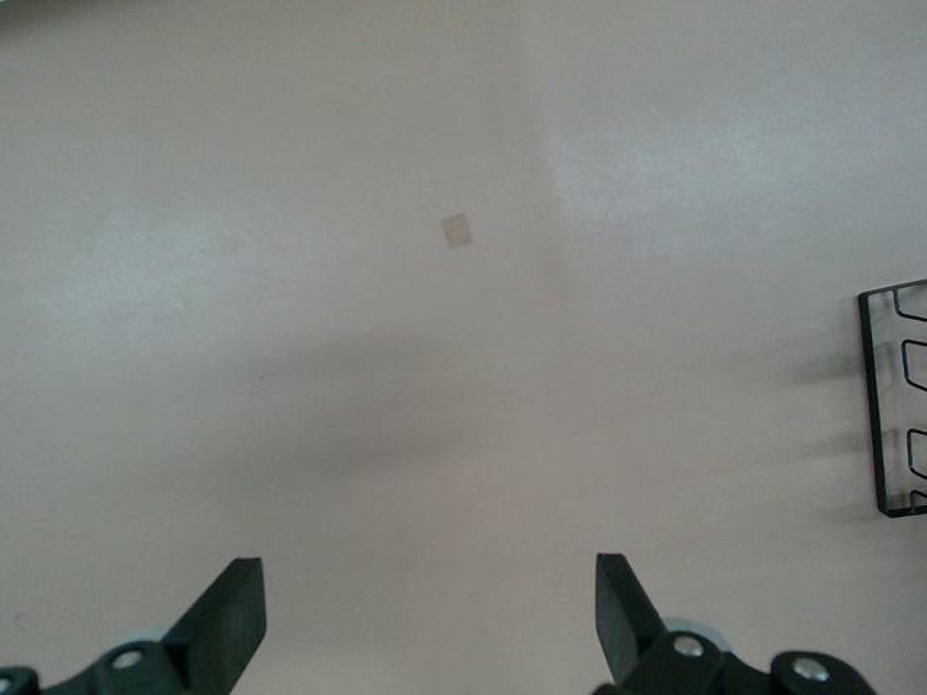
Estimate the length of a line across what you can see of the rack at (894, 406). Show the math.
Physical size ≈ 22.9 cm
Edges: (892, 287), (892, 517)
Size in the image = 517 − 287 = 230 px
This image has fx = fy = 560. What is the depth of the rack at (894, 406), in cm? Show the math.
Distance from the camera = focal length × physical size / size in the image = 560 × 22.9 / 230 = 55.8 cm
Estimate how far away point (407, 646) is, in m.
0.623
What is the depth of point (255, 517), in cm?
60.9
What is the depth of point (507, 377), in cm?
56.0
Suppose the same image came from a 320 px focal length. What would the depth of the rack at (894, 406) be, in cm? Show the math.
Distance from the camera = focal length × physical size / size in the image = 320 × 22.9 / 230 = 31.9 cm
